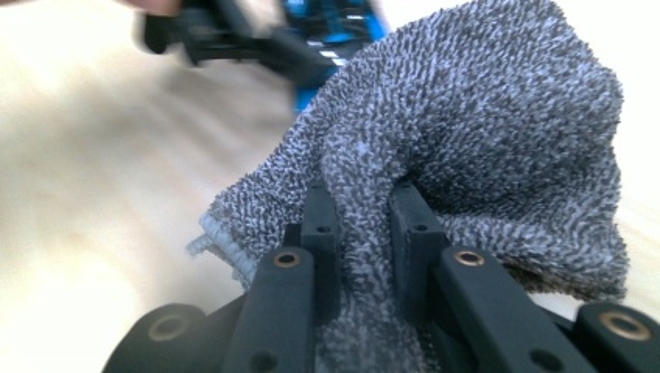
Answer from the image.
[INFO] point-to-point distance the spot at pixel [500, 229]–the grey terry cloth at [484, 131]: 2.5 cm.
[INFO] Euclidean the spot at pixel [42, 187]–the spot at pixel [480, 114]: 29.1 cm.
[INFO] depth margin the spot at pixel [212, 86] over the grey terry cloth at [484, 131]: 18.2 cm.
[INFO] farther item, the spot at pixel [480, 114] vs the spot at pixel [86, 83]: The spot at pixel [86, 83].
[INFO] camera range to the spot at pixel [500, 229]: 8.4 cm.
